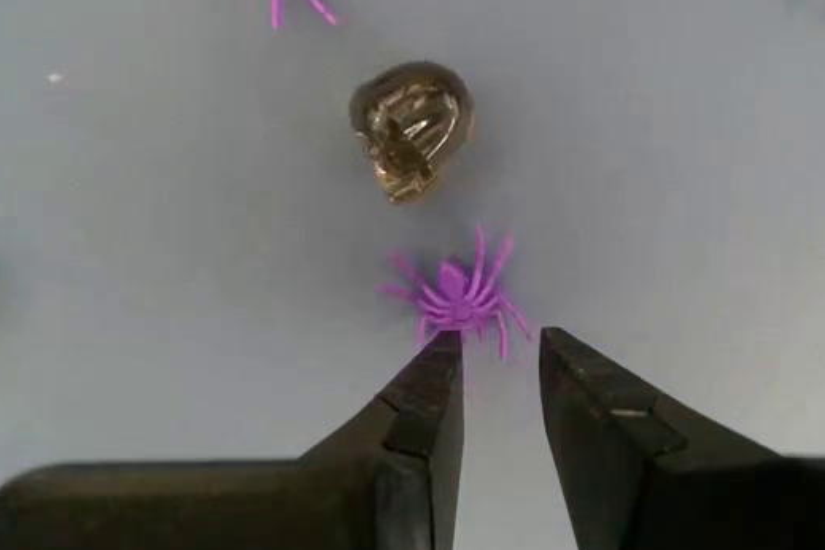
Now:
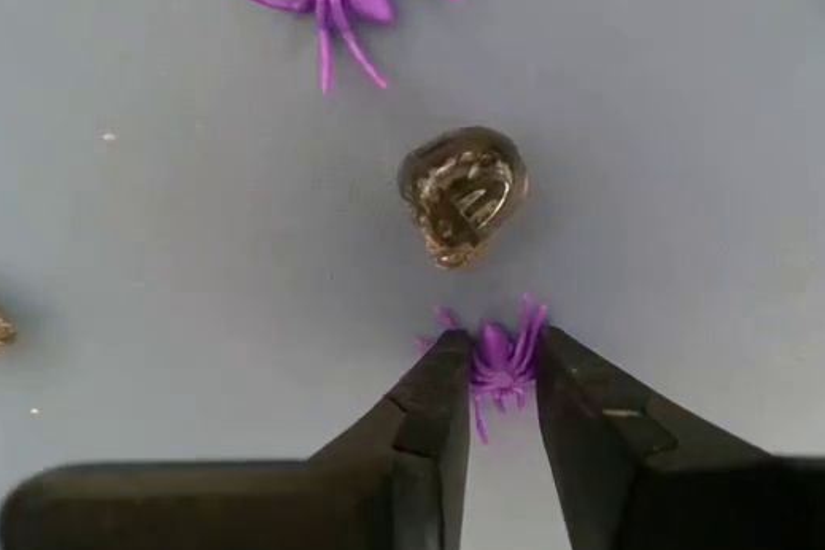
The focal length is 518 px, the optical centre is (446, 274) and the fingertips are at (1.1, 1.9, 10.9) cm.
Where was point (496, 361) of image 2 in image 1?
[453, 294]
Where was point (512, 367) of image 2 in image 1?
[470, 299]
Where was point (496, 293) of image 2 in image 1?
[449, 225]
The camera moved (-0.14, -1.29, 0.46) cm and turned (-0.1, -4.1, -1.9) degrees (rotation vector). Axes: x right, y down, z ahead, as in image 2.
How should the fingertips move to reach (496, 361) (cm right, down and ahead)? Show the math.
Match in image 1: (453, 294)
Lens distortion: small
Corrected for the turn = (453, 294) rotated by (0.1, 4.1, 1.9) degrees = (490, 294)
Disparity in y = 294 - 361 = -67 px
Pixels from centre = 294 - 274 = 20 px
Depth = (focal length * move down - pixels from centre * move ahead) / disparity = (518 * (-1.29) - 20 * 0.46) / (-67) = (-668.22 - 9.2) / (-67) = -677.42 / (-67) = 10.1 cm
Right of the camera = (x - centre x) * depth / focal length = (496 - 446) * 10.1 / 518 = 1.0 cm
Down from the camera = (y - centre y) * depth / focal length = (361 - 274) * 10.1 / 518 = 1.7 cm
Offset = (right, down, depth) - fingertips = (1.0, 1.7, 10.1) - (1.1, 1.9, 10.9) = (-0.1, -0.2, -0.8) cm
Between the fingers? yes
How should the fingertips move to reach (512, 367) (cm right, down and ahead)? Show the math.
Match in image 1: (470, 299)
Lens distortion: small
Corrected for the turn = (470, 299) rotated by (0.1, 4.1, 1.9) degrees = (506, 300)
Disparity in y = 300 - 367 = -67 px
Pixels from centre = 300 - 274 = 26 px
Depth = (focal length * move down - pixels from centre * move ahead) / disparity = (518 * (-1.29) - 26 * 0.46) / (-67) = (-668.22 - 11.96) / (-67) = -680.18 / (-67) = 10.2 cm
Right of the camera = (x - centre x) * depth / focal length = (512 - 446) * 10.2 / 518 = 1.3 cm
Down from the camera = (y - centre y) * depth / focal length = (367 - 274) * 10.2 / 518 = 1.8 cm
Offset = (right, down, depth) - fingertips = (1.3, 1.8, 10.2) - (1.1, 1.9, 10.9) = (0.2, -0.1, -0.7) cm
Between the fingers? yes
